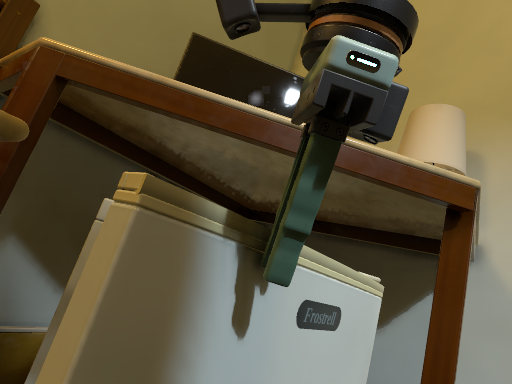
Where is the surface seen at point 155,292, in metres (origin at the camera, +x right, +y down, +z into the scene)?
(-0.057, 0.057, 0.174)

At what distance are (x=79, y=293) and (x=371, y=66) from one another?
7.94 inches

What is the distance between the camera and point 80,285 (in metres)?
0.171

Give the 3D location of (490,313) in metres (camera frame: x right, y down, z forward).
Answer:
(0.649, 0.336, 0.842)

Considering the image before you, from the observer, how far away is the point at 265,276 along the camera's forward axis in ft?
0.644

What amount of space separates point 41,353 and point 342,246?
0.949 meters

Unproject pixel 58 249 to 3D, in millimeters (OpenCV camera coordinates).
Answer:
(-531, 155, 818)

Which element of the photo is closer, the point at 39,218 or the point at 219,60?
the point at 39,218

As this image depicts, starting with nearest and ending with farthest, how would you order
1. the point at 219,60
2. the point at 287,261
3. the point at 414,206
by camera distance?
the point at 287,261 → the point at 414,206 → the point at 219,60

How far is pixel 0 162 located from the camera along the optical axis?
465mm

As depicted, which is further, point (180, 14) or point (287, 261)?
point (180, 14)

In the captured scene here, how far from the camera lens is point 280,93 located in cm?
98.0

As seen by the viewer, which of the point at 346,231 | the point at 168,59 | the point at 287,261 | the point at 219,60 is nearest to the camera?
the point at 287,261

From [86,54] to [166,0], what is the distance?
629mm

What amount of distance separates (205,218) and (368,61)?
13.1cm

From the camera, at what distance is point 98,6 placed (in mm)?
843

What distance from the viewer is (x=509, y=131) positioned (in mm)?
974

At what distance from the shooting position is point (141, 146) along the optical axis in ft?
3.058

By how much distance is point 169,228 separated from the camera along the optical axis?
179mm

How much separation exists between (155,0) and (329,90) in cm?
105.0

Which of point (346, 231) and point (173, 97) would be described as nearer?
point (173, 97)

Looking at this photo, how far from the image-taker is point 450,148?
2.764 feet

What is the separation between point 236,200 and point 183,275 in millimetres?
1123
